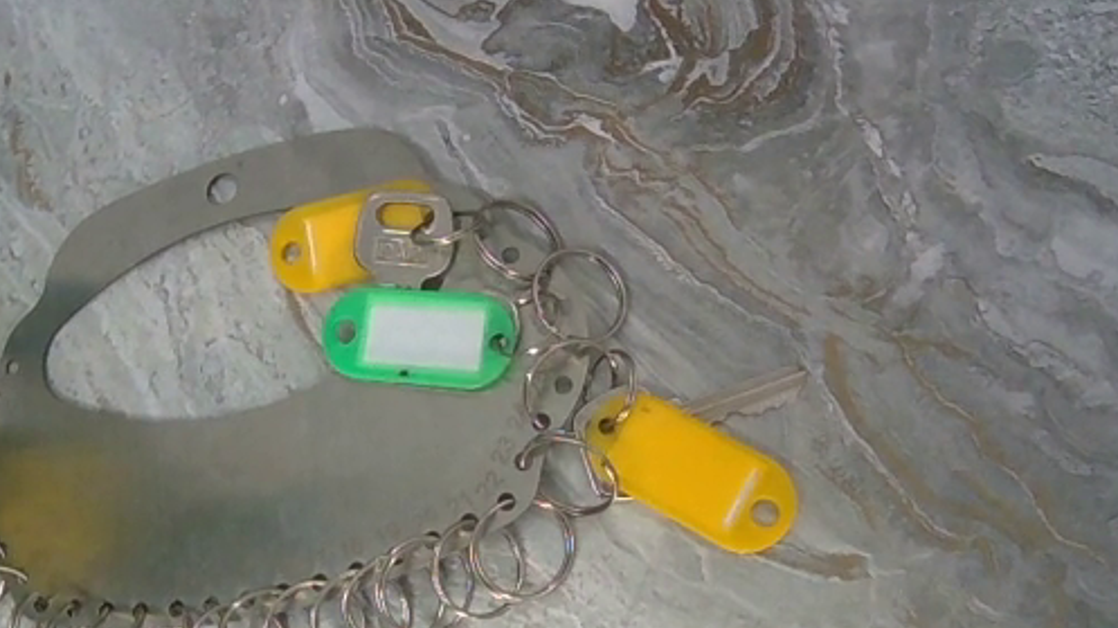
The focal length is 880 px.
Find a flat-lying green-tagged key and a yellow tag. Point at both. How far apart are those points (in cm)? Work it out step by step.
Flat-lying green-tagged key: pixel (385, 336), depth ≈ 20.7 cm
Yellow tag: pixel (684, 467), depth ≈ 19.2 cm
Difference in the image plane ≈ 7.4 cm
Depth difference = 20.7 − 19.2 = 1.5 cm
Total distance = √(difference in the image plane² + depth difference²) = √(7.4² + 1.5²) = 7.6 cm
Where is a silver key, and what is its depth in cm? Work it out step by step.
Pixel: (399, 257)
Opposite edges: (357, 233), (453, 245)
Span in pixels = √((453 − 357)² + (245 − 233)²) = 97 px
Real span ≈ 2.4 cm
Depth = focal length × real span ÷ span in pixels = 880 × 2.4 ÷ 97 = 21.8 cm
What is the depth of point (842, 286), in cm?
19.8
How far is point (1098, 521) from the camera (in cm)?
18.1
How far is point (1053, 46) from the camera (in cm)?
19.8
